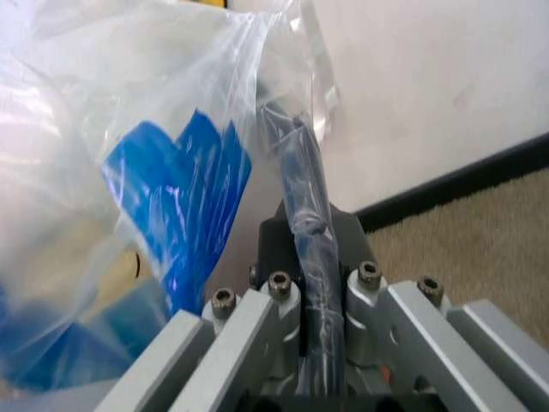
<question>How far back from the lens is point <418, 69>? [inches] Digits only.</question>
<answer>16.0</answer>
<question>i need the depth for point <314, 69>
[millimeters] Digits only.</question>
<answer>377</answer>
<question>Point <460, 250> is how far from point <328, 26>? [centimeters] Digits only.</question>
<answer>34.6</answer>
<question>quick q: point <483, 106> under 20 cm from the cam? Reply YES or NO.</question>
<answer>NO</answer>
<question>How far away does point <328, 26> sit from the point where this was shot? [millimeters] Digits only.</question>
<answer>386</answer>
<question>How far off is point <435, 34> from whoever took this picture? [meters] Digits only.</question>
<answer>0.384</answer>
